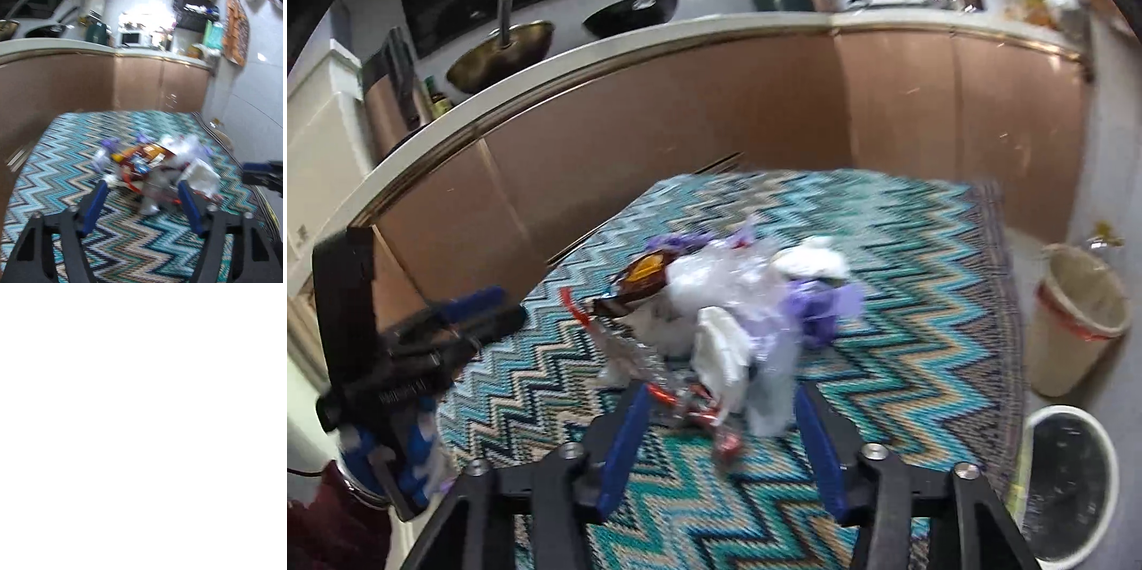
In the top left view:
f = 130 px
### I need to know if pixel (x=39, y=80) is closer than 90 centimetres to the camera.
yes

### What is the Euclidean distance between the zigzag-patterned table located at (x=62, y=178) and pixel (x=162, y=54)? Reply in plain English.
The vector from the zigzag-patterned table located at (x=62, y=178) to pixel (x=162, y=54) has a length of 121.3 centimetres.

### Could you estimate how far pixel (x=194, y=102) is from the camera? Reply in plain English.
As far as I can tell, pixel (x=194, y=102) is 121.0 centimetres from the camera.

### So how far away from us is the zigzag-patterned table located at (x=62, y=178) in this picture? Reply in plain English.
Looking through the camera, the zigzag-patterned table located at (x=62, y=178) is about 22.9 centimetres away.

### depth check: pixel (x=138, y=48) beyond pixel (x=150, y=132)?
yes

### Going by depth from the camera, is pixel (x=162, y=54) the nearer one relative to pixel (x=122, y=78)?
yes

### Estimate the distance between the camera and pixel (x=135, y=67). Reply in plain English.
From the lens, pixel (x=135, y=67) is about 111.1 centimetres away.

